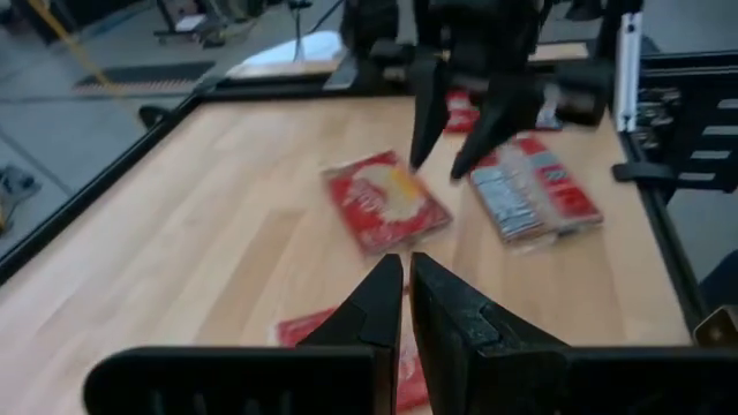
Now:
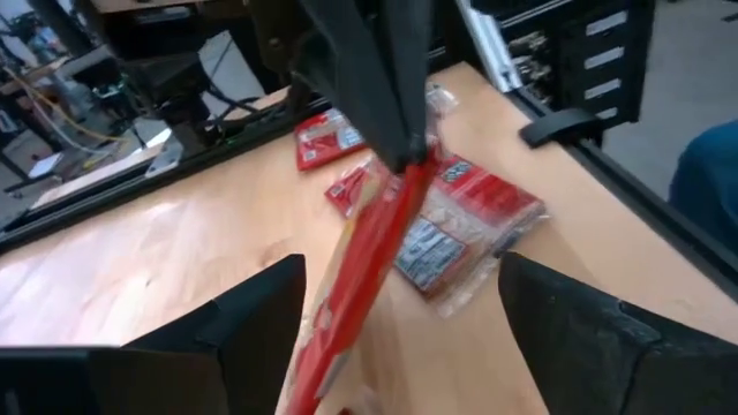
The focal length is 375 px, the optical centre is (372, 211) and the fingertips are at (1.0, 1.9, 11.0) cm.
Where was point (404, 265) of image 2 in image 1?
[498, 218]
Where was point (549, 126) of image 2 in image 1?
[637, 170]
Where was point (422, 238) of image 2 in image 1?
[516, 207]
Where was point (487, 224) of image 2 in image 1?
[560, 215]
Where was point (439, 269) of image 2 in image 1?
[519, 229]
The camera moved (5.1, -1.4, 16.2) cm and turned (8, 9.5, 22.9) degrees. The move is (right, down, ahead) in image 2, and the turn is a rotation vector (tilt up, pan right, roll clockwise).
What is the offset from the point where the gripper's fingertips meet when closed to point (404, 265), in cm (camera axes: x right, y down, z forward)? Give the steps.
Same point in image 1: (498, 218)
Lens distortion: small
With the camera's turn undone = (498, 218) rotated by (-8, -9.5, -22.9) degrees = (437, 232)
Parallax in x = 437 - 404 = 33 px
Pixels from centre = 437 - 372 = 65 px
Depth = (focal length * move right - pixels from centre * move ahead) / parallax = (375 * 5.1 - 65 * 16.2) / 33 = (1912.5 - 1053) / 33 = 859.5 / 33 = 26.0 cm
Right of the camera = (x - centre x) * depth / focal length = (404 - 372) * 26.0 / 375 = 2.2 cm
Down from the camera = (y - centre y) * depth / focal length = (265 - 211) * 26.0 / 375 = 3.7 cm
Offset = (right, down, depth) - fingertips = (2.2, 3.7, 26.0) - (1.0, 1.9, 11.0) = (1.2, 1.8, 15.0) cm
Is that point where the fingertips would close? no
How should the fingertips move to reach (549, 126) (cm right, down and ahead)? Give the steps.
Same point in image 1: (637, 170)
Lens distortion: small, but there's too little parallax to triangulate reliably
Depth ~ 30.9 cm
Right of the camera = (x - centre x) * depth / focal length = (549 - 372) * 30.9 / 375 = 14.6 cm
Down from the camera = (y - centre y) * depth / focal length = (126 - 211) * 30.9 / 375 = -7.0 cm
Offset = (right, down, depth) - fingertips = (14.6, -7.0, 30.9) - (1.0, 1.9, 11.0) = (13.6, -8.9, 19.9) cm
Is that point where the fingertips would close? no
